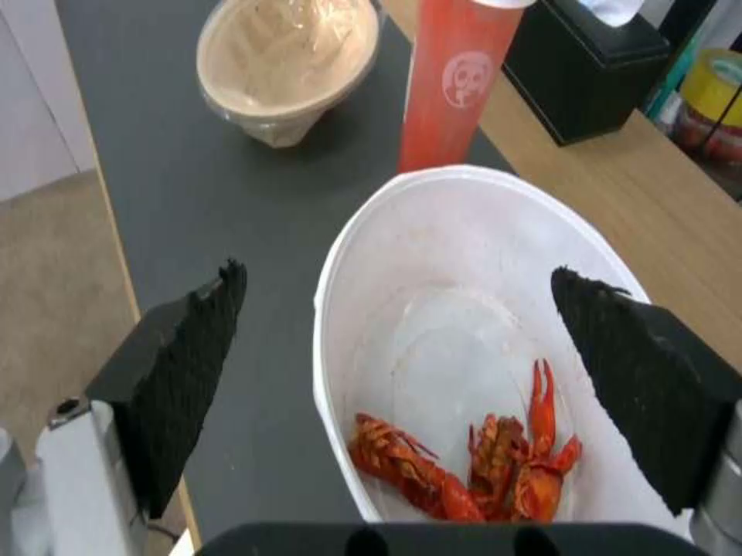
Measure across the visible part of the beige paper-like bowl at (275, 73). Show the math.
Physical size ~ 15.3 cm
Endpoints: (198, 73), (365, 73)
Apparent size = 365 - 198 = 167 px
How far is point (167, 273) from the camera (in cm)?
31.3
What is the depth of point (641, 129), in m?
0.537
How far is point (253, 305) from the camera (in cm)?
31.2
